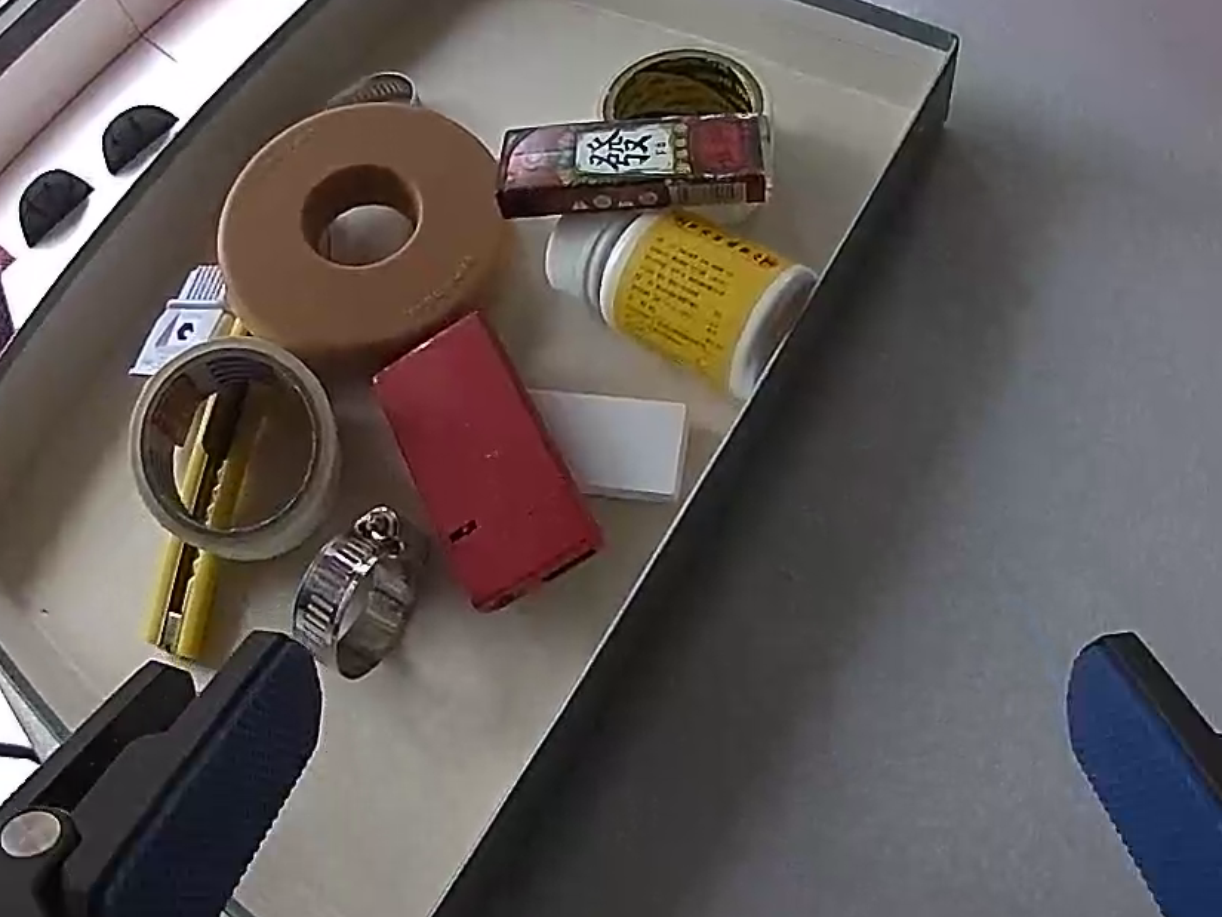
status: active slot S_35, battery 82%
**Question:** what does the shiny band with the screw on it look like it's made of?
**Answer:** shiny metal, probably steel

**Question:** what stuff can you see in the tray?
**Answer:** there's a thick tan ring, rolls of tape, a yellow cutter, a metal hose clamp, a red box, a dark red box with a big chinese character, a white bottle with a yellow label, a white block and a small white tag-like item.

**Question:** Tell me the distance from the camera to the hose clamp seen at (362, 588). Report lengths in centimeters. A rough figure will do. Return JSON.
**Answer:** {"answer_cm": 18}

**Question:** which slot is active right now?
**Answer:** slot S_35

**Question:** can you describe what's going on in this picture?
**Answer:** a shallow pale tray with dark outer sides sits on a grey surface, holding a jumble of small household and workshop items. the two blue-padded jaws of a gripper show at the bottom corners, with nothing held between them.

